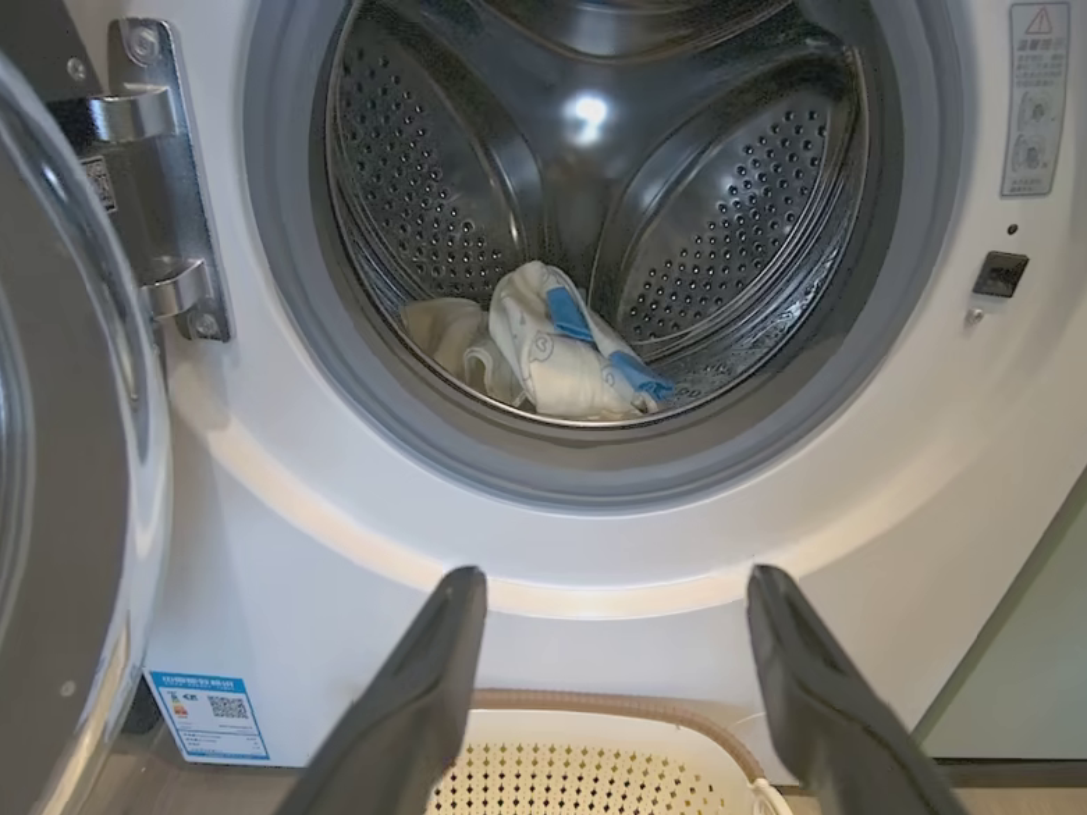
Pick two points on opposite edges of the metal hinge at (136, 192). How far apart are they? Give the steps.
Physical span: about 11.3 cm
Opposite edges: (107, 46), (164, 329)
Span in pixels = sqrt((164 - 107)^2 + (329 - 46)^2) = 289 px
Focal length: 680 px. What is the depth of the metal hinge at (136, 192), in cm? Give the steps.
Distance = focal length * physical span / span in pixels = 680 * 11.3 / 289 = 26.6 cm
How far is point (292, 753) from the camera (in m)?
0.546
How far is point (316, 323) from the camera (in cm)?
33.9
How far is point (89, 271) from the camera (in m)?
0.169
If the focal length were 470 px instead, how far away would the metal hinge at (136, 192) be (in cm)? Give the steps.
Distance = focal length * physical span / span in pixels = 470 * 11.3 / 289 = 18.4 cm
